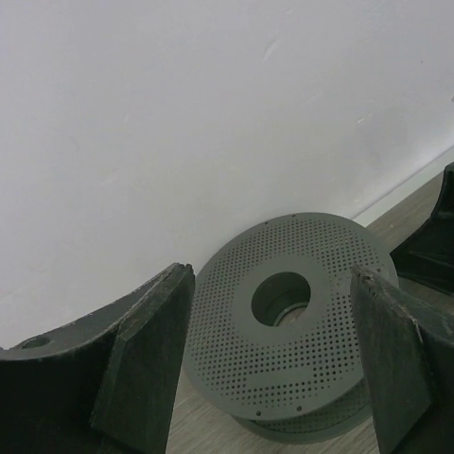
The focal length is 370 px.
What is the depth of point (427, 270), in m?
0.31
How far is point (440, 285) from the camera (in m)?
0.31
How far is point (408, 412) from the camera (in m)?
0.09
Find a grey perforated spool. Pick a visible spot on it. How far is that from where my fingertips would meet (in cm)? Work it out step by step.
Where the fingertips would meet: at (271, 274), depth ≈ 14.9 cm
Grey perforated spool: at (277, 377), depth ≈ 27.4 cm
Ahead = object depth - fingertip depth = 27.4 - 14.9 = 12.5 cm
Right of the fingertips ≈ 0.2 cm
Down from the fingertips ≈ 9.2 cm
Distance = √(ahead² + right² + down²) = √(12.5² + 0.2² + 9.2²) = 15.5 cm
